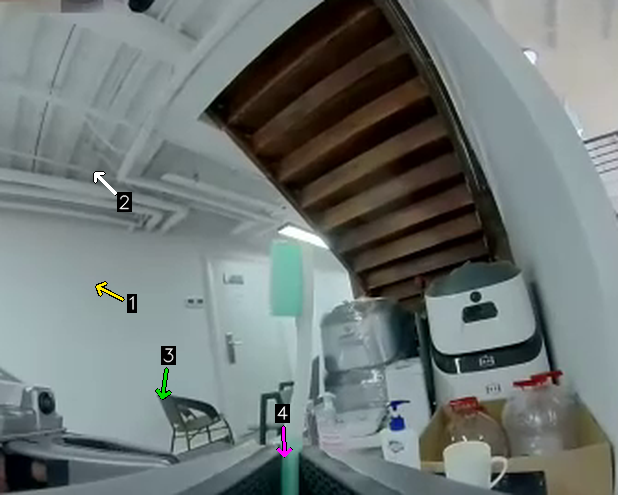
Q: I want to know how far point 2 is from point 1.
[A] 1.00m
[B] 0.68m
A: A
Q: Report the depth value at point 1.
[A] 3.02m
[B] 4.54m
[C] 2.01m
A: C
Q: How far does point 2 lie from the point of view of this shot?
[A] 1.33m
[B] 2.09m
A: B
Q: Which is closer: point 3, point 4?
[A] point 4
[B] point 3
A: A
